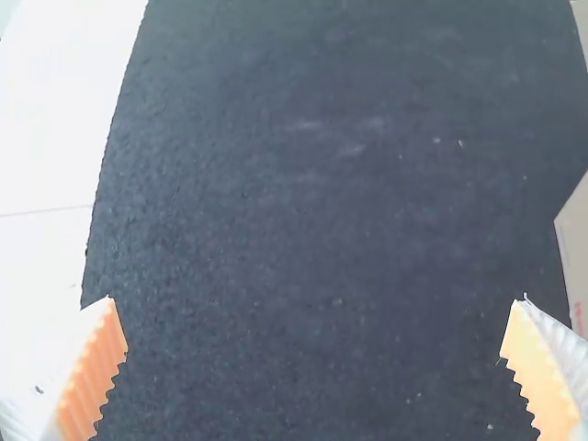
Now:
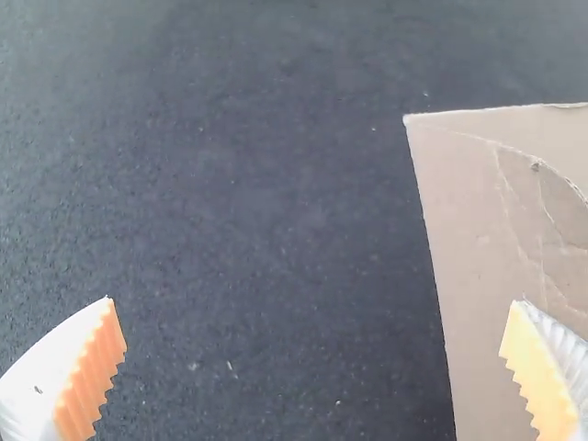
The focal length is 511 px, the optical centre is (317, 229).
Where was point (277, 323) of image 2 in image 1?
[490, 126]
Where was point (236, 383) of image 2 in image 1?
[464, 154]
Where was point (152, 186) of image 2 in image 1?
[408, 42]
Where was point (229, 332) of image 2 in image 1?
[460, 125]
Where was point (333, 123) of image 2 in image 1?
[520, 32]
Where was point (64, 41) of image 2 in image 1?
out of view
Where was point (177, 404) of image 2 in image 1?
[424, 160]
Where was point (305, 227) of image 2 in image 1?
[506, 81]
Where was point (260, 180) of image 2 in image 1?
[478, 52]
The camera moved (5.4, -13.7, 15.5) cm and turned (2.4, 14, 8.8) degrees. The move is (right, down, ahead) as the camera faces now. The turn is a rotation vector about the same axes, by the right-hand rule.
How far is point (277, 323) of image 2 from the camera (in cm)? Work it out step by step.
Match in image 1: (490, 126)
Lens distortion: too large to triangulate
Depth by eye ≈ 27.7 cm
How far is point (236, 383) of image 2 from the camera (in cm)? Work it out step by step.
Match in image 1: (464, 154)
Lens distortion: too large to triangulate
Depth by eye ≈ 25.8 cm
